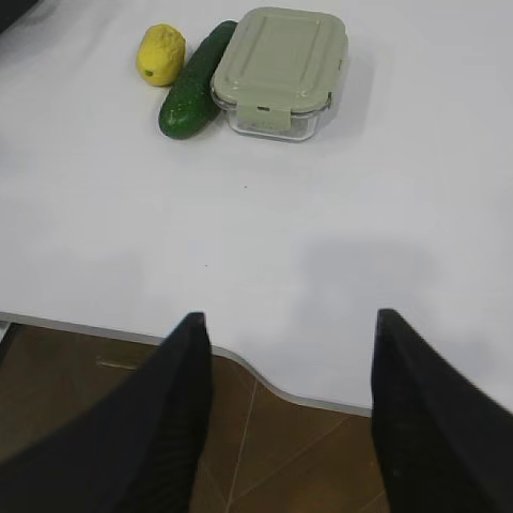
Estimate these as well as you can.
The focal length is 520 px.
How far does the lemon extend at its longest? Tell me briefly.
The length of the lemon is about 6.0 cm.
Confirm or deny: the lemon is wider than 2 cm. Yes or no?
Yes.
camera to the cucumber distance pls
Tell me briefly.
Measured from the camera, the cucumber is 46.9 cm away.
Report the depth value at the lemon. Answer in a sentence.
Along the camera's viewing axis, the lemon is 49.9 cm out.
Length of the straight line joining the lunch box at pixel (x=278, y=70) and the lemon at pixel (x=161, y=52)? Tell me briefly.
Straight-line distance, the lunch box to the lemon: 12.6 cm.
